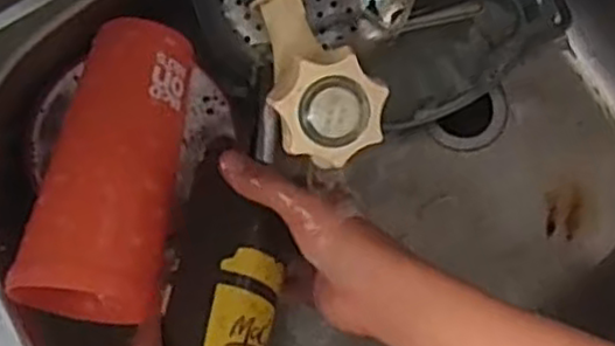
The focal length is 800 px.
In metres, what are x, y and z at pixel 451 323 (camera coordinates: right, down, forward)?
(0.073, 0.076, 0.412)

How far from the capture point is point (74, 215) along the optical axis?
471 millimetres

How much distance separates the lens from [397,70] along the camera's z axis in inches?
24.07

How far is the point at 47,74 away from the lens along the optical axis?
1.758 feet

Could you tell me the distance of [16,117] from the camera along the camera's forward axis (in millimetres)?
529

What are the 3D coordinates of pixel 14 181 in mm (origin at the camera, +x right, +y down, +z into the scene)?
(-191, 5, 530)

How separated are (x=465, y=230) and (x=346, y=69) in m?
0.308

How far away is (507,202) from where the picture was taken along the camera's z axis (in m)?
0.609

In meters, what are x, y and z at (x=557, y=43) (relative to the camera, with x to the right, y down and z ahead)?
(0.200, -0.103, 0.632)

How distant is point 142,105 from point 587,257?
0.338m

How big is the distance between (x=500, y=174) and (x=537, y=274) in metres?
0.079

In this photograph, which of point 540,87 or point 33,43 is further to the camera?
point 540,87

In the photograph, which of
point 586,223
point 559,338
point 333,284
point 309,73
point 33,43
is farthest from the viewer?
point 586,223

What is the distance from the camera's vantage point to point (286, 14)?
0.397m

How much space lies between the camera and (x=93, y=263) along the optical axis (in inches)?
18.23

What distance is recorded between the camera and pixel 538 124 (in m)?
0.624

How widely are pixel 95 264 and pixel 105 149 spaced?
0.239 feet

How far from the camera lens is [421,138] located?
61.6 cm

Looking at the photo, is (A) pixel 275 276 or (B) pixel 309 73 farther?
(A) pixel 275 276

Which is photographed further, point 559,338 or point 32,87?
point 32,87

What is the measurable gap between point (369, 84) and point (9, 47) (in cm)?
29.8

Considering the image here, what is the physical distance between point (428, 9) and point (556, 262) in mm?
212

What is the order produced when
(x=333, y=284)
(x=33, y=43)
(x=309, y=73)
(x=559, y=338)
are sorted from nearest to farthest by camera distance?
(x=309, y=73)
(x=559, y=338)
(x=333, y=284)
(x=33, y=43)
